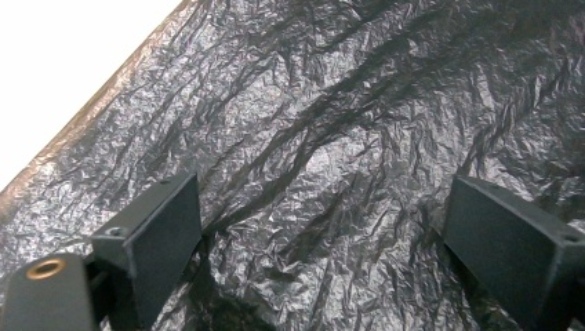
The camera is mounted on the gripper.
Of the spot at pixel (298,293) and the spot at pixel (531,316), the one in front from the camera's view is the spot at pixel (531,316).
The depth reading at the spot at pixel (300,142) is 11.5 centimetres.
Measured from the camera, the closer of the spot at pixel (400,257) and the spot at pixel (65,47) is the spot at pixel (400,257).
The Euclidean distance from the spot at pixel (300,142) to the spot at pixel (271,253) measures 4.2 centimetres.
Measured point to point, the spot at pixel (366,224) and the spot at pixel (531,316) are 4.8 centimetres apart.
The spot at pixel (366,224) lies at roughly 10.2 centimetres from the camera.
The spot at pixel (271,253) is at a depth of 9.8 centimetres.
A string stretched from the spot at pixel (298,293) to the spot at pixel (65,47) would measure 15.2 centimetres.
